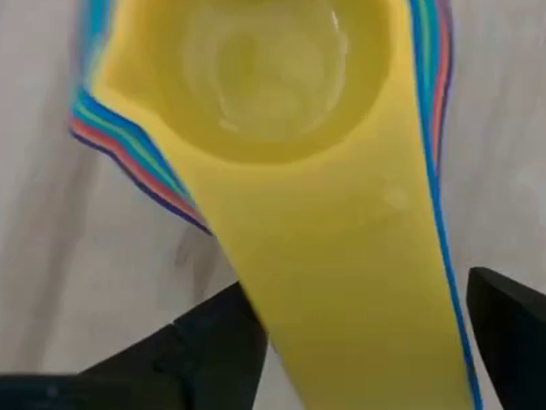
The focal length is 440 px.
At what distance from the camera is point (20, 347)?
0.15 meters

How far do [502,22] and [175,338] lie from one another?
146 mm

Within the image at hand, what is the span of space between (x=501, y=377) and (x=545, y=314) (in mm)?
19

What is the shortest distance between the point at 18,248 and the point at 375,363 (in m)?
0.13

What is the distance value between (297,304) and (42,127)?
0.388ft

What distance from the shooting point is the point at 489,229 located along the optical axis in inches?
5.50

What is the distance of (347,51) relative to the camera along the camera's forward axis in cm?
8.0

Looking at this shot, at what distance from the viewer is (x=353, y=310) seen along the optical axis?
82 millimetres

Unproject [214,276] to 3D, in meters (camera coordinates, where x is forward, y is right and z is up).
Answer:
(0.148, -0.019, -0.024)

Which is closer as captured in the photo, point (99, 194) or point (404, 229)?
point (404, 229)

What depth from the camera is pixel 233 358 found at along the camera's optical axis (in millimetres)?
77

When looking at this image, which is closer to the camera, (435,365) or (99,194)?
(435,365)

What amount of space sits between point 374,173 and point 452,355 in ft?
0.14

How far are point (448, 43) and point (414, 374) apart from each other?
108mm

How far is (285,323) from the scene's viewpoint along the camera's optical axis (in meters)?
0.08

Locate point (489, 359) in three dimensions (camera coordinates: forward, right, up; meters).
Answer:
(0.089, 0.047, -0.034)

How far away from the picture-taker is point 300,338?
0.08 metres

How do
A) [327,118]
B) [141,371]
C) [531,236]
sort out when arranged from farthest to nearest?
[531,236] > [327,118] > [141,371]

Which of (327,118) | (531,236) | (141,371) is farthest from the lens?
(531,236)

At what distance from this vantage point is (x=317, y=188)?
75mm

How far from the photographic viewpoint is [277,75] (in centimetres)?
8.4

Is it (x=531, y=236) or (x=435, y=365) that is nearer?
(x=435, y=365)

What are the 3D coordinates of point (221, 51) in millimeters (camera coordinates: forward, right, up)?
(85, -10, 29)
